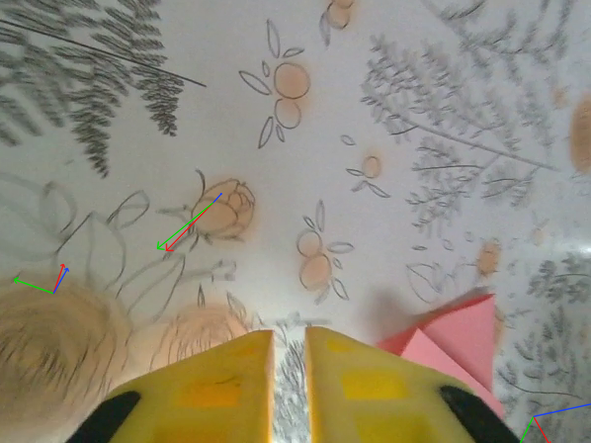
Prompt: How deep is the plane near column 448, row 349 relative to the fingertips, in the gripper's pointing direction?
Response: about 2.3 in

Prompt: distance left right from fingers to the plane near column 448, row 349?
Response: 2.8 in right

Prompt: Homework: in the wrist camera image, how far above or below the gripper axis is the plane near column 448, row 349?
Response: 2.4 in down

